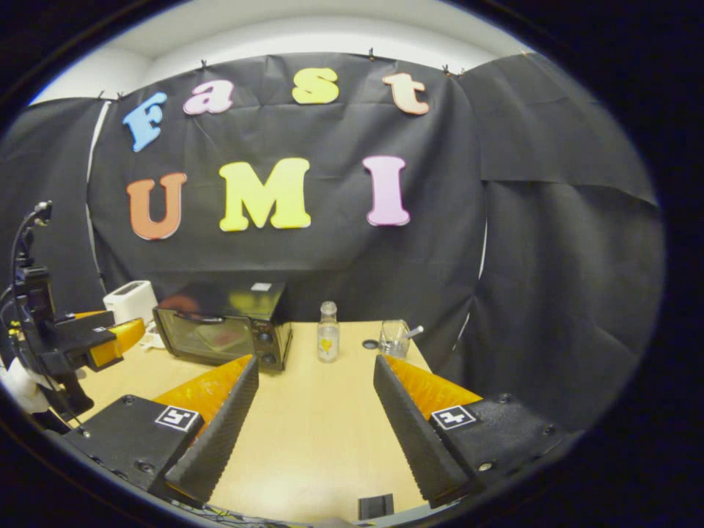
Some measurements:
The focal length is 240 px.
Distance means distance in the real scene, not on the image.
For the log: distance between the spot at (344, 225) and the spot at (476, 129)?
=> 83.8 cm
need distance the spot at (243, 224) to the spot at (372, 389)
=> 75.9 cm
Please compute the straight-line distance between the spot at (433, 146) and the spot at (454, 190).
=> 22.7 cm
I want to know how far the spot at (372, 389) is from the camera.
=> 48.1 cm
